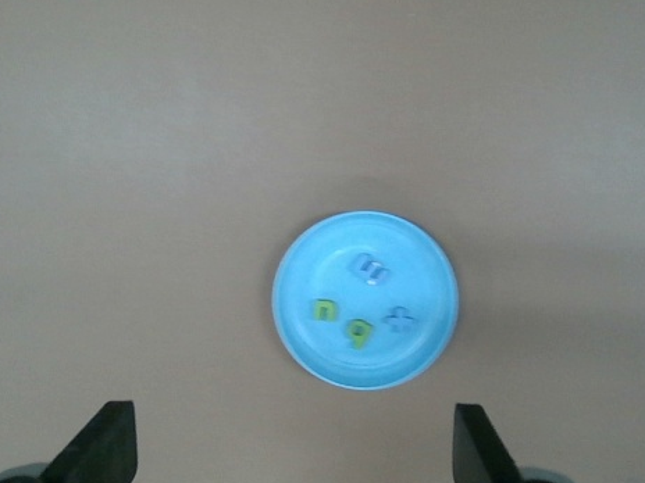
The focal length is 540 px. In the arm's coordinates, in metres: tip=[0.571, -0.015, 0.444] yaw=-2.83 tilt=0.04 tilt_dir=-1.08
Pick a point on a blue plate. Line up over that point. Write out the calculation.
Blue plate: at (366, 300)
Spot straight below the gripper: (322, 266)
Offset right in the image: about 0.048 m
Offset up in the image: about -0.041 m
Image right, in the arm's axes = (cos(yaw), sin(yaw)) = (cos(-2.83), sin(-2.83)) = (-0.952, -0.307)
Image up, in the arm's axes = (-sin(yaw), cos(yaw)) = (0.307, -0.952)
Move = offset right * image right + offset up * image up = 0.048 * (-0.952, -0.307) + (-0.041) * (0.307, -0.952) = (-0.058, 0.024) m
Goal = tip + move = (0.571, -0.015) + (-0.058, 0.024) = (0.513, 0.009) m
Length of the move = sqrt((-0.058)^2 + 0.024^2) = 0.063 m
Lined up already (within 0.02 m)? 0.063 >= 0.02, so no
